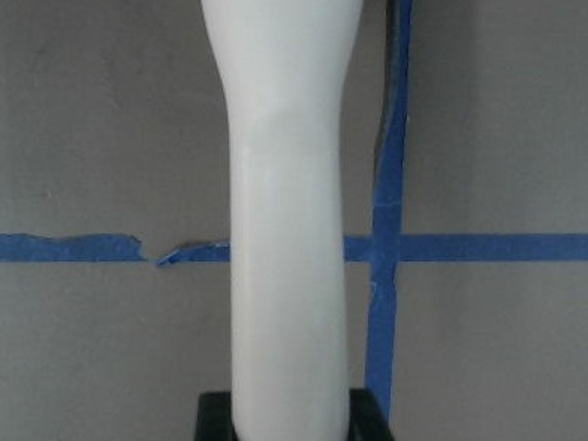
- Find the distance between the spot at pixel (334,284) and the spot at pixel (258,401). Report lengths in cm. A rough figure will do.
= 3
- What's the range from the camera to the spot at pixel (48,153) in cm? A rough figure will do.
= 22
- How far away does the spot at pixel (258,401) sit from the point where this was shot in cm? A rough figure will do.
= 14
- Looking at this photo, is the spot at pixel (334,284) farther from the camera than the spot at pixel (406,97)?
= nope
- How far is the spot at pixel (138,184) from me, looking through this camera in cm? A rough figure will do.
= 23
